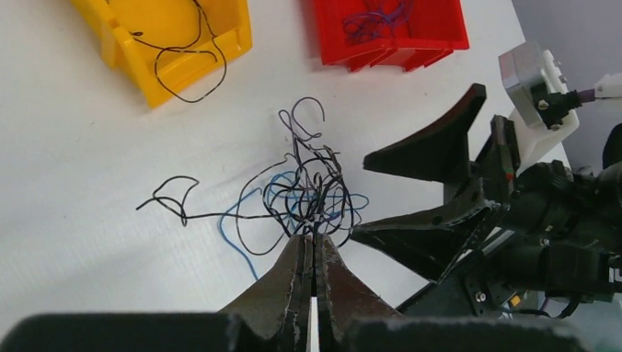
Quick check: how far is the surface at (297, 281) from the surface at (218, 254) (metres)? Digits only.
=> 0.299
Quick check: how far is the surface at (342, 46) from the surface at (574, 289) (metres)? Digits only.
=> 0.390
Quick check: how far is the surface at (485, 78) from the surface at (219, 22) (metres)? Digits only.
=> 0.411
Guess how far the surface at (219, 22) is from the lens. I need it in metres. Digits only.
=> 0.392
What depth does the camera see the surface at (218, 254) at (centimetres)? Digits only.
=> 37.9
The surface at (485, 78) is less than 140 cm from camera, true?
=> Yes
